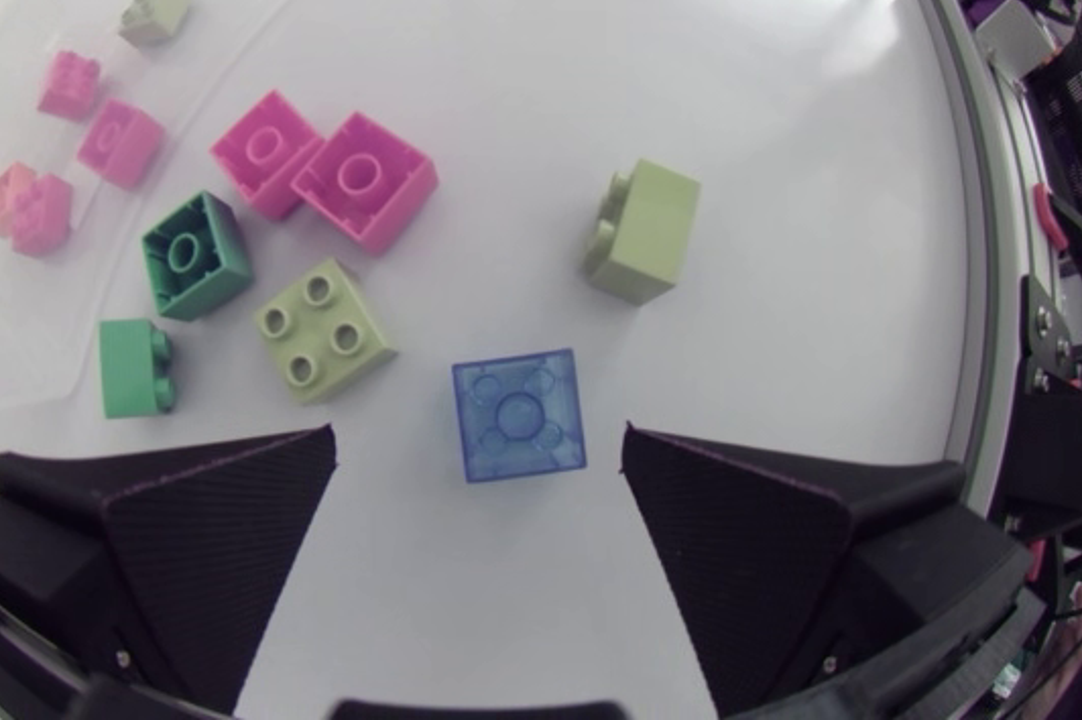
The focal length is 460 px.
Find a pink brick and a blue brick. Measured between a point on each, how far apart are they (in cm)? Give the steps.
Pink brick: at (273, 141), depth ≈ 13.4 cm
Blue brick: at (517, 393), depth ≈ 11.7 cm
Difference across the image ≈ 11.0 cm
Depth difference = 13.4 - 11.7 = 1.7 cm
Straight-line distance = sqrt(difference across the image^2 + depth difference^2) = sqrt(11.0^2 + 1.7^2) = 11.1 cm
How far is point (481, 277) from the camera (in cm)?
14.2
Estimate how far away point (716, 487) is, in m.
0.065
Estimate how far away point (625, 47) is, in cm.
15.0
